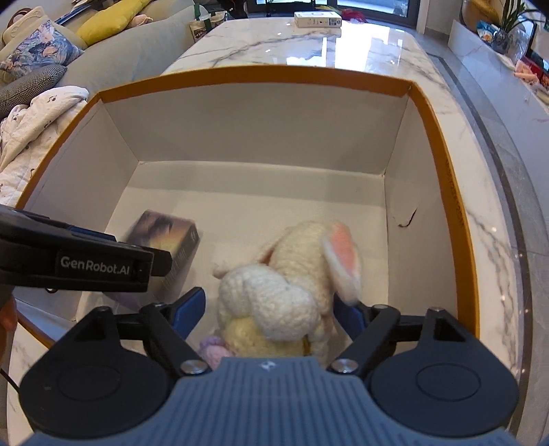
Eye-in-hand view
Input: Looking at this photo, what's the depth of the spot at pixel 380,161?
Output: Around 22.1cm
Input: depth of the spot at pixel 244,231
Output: Around 22.7cm
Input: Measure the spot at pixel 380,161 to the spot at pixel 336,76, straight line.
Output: Around 9.6cm
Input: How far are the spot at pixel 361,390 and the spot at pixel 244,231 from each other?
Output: Around 18.9cm
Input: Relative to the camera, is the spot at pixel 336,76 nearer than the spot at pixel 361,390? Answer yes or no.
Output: No
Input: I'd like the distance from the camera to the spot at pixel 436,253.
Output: Around 11.4cm
